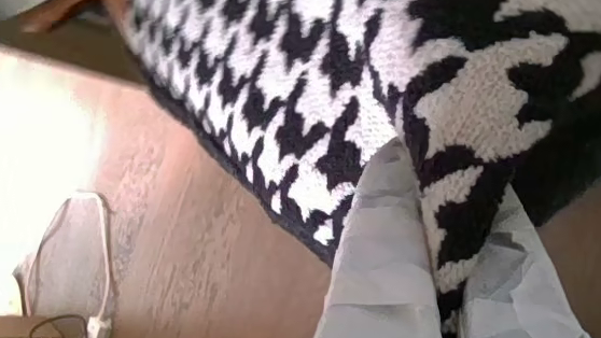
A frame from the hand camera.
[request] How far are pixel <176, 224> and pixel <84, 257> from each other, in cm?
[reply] Estimated: 40.9 centimetres.
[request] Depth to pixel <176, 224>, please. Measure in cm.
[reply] Estimated at 150.7 centimetres.
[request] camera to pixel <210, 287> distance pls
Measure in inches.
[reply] Around 54.7 inches.
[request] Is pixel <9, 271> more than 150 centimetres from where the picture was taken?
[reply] yes
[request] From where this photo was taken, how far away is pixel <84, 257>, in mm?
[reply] Somewhere near 1790 millimetres.
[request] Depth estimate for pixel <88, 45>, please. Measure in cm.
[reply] Around 76.9 centimetres.
